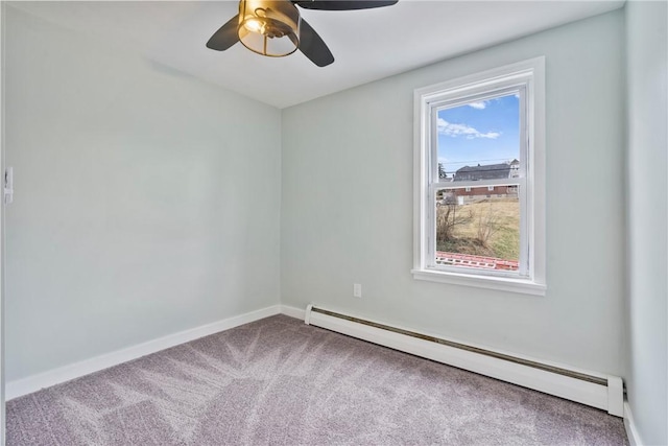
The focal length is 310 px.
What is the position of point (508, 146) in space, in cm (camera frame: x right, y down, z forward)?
(126, -55, 221)

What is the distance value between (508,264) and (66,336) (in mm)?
3086

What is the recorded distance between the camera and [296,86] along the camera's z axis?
287 cm

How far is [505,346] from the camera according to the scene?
214 centimetres

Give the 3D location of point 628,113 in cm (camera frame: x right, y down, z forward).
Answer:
(158, -59, 164)

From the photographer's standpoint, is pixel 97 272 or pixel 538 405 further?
pixel 97 272

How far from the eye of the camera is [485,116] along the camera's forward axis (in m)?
2.31

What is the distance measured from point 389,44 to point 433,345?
2.24m

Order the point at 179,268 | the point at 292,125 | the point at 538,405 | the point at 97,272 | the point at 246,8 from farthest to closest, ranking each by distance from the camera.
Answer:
the point at 292,125 → the point at 179,268 → the point at 97,272 → the point at 538,405 → the point at 246,8

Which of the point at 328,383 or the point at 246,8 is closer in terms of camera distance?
the point at 246,8

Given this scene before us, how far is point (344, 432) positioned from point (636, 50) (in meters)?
2.38

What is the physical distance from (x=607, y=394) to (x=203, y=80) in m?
3.67

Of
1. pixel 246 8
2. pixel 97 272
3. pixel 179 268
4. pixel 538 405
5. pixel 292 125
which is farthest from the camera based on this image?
pixel 292 125

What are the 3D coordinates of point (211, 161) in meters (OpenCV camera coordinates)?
(-1.13, -0.57, 2.84)

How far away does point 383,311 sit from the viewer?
8.98 ft

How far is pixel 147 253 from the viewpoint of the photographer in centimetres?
243

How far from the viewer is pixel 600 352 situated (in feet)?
5.99

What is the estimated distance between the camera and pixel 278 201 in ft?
11.4

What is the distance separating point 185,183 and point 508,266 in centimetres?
267

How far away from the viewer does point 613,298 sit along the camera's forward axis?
1.79 m

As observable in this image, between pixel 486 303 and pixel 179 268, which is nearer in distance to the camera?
pixel 486 303

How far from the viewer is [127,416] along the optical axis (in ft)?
5.52

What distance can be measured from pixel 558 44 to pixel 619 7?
30cm
